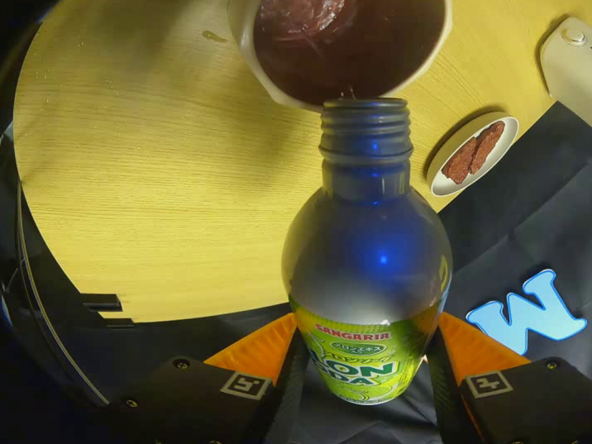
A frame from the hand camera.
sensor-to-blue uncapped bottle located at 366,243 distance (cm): 8
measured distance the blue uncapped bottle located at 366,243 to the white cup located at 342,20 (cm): 16
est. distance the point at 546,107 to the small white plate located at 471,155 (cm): 25
